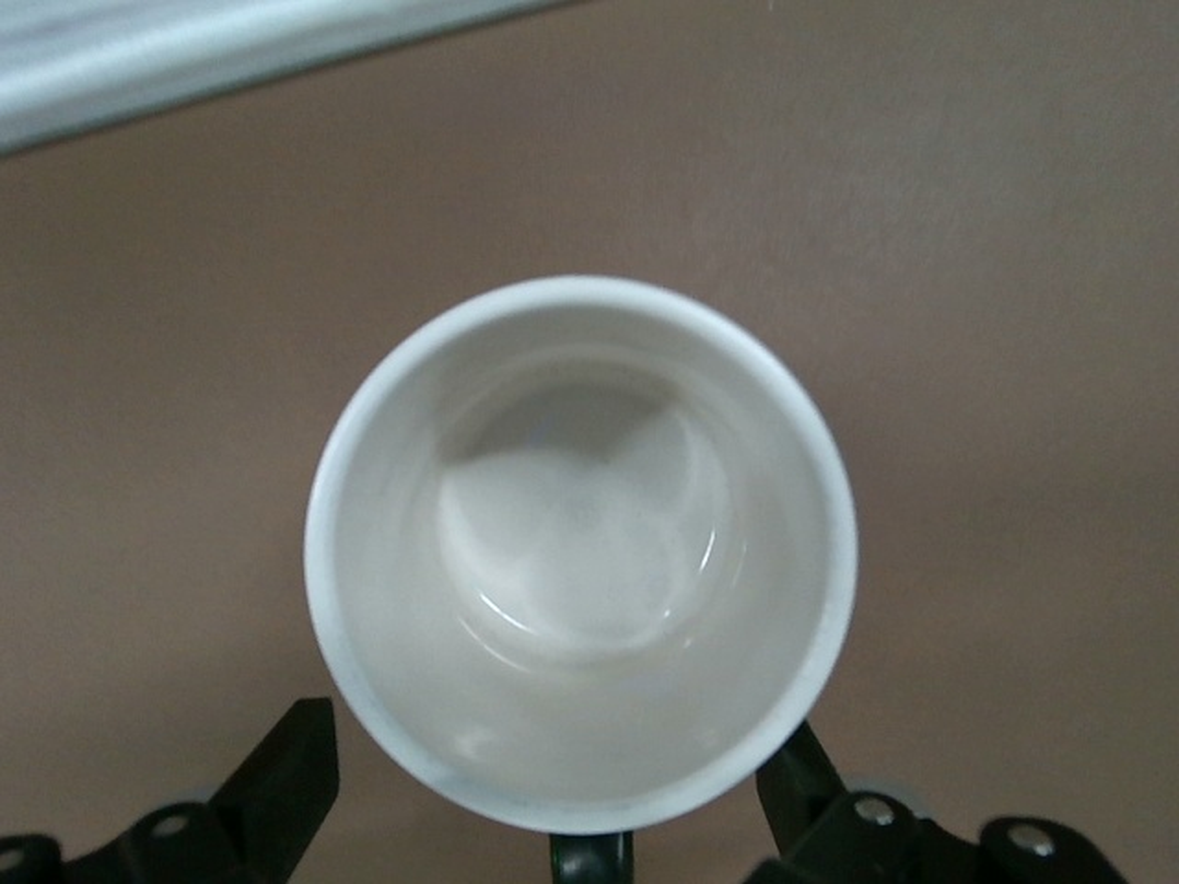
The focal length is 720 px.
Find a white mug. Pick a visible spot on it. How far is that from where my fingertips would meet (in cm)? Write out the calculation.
Where the fingertips would meet: at (546, 704), depth ≈ 16.4 cm
White mug: at (579, 551), depth ≈ 18.7 cm
Forward = object depth - fingertip depth = 18.7 - 16.4 = 2.3 cm
Right of the fingertips ≈ 0.7 cm
Down from the fingertips ≈ -3.2 cm
Total distance = √(forward² + right² + down²) = √(2.3² + 0.7² + (-3.2)²) = 4.0 cm
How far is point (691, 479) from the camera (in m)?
0.186
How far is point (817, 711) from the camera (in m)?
0.210
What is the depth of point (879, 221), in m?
0.214
